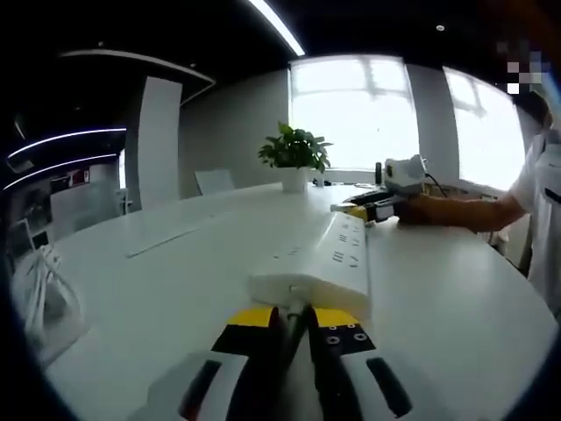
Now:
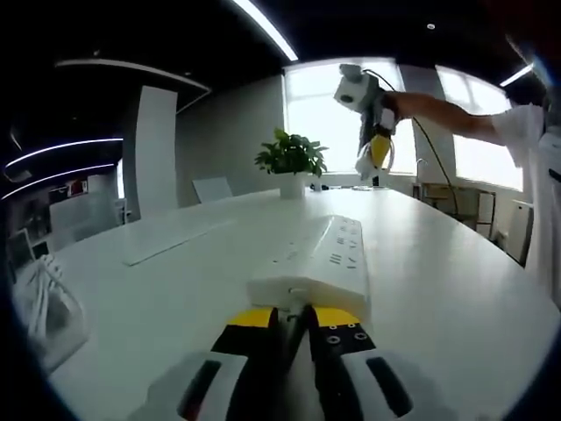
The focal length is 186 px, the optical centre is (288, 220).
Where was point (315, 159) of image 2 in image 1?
[318, 154]
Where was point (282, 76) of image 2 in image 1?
[288, 71]
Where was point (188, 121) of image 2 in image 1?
[191, 113]
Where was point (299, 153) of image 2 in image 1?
[303, 148]
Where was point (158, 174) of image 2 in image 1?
[160, 165]
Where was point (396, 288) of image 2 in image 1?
[397, 288]
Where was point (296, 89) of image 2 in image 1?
[302, 84]
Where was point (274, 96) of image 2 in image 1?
[279, 90]
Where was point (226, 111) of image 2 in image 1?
[230, 104]
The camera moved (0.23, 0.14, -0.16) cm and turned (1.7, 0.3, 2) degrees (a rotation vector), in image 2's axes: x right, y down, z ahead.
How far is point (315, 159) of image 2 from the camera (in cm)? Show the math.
In image 1: (318, 154)
Lens distortion: small
With the camera's turn undone = (318, 154) rotated by (-1.7, -0.3, -2) degrees = (315, 159)
Disparity in x = 315 - 315 = 0 px, too small to triangulate
Depth by eye ≈ 89.0 cm
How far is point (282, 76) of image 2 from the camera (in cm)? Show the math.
In image 1: (288, 71)
Lens distortion: too large to triangulate
Depth by eye ≈ 208.3 cm
